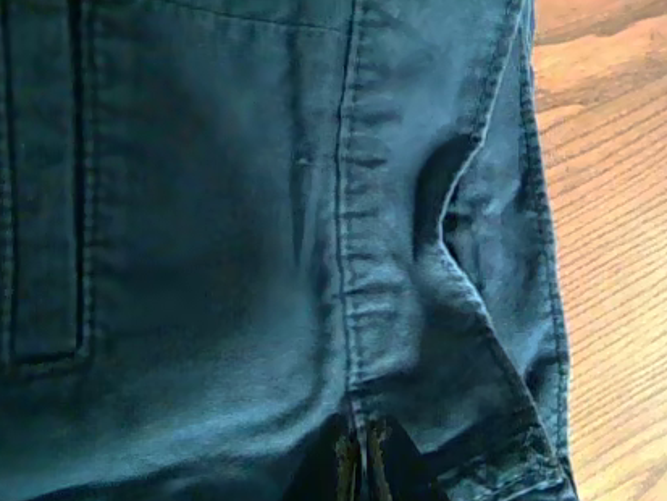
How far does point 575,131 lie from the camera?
7.08 inches

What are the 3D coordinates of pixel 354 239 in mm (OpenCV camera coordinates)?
(6, -3, 150)

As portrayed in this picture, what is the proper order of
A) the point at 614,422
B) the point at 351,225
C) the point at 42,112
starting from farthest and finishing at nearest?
the point at 614,422
the point at 351,225
the point at 42,112

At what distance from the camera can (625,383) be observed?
22.1 centimetres

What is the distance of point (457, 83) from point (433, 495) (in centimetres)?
11.5

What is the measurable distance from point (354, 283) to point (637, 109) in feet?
0.416

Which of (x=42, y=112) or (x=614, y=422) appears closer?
(x=42, y=112)

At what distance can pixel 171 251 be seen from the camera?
0.138 m

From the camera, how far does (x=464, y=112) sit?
0.488 ft

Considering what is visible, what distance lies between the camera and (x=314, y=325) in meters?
0.152

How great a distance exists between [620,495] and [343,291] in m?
0.191

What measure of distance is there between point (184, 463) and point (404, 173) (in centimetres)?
10.4

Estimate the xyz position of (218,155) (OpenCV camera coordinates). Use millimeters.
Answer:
(-29, -24, 135)

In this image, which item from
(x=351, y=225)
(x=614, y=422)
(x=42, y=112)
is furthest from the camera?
(x=614, y=422)

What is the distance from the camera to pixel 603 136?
18.4cm

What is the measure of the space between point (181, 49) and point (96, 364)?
81 millimetres

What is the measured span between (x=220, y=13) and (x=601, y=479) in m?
0.244

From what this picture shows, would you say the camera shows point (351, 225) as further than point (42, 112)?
Yes

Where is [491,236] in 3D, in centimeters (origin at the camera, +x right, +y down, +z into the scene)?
(4.9, -0.4, 15.9)

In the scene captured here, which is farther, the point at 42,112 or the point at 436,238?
the point at 436,238

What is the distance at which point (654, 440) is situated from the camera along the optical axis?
237mm

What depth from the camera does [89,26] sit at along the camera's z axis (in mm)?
118

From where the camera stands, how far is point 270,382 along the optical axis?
15.2 centimetres
